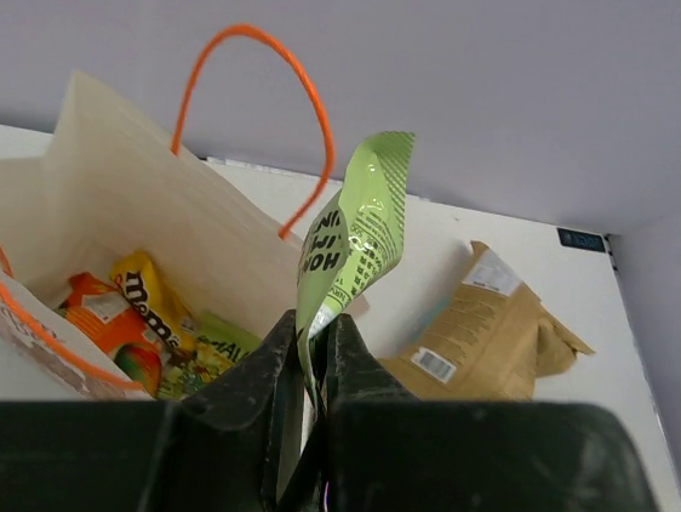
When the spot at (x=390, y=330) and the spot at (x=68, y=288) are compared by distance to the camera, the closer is the spot at (x=68, y=288).
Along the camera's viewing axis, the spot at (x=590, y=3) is 41.4 cm out.
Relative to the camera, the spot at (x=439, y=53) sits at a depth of 45.7 cm.
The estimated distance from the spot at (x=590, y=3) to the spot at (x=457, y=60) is 11.8 cm.
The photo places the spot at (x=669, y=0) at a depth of 41.6 cm.
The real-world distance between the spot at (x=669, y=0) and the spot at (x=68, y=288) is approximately 58.4 cm.
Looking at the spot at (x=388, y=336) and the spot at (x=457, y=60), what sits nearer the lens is the spot at (x=457, y=60).
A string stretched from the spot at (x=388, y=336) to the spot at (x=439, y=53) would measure 31.6 cm.
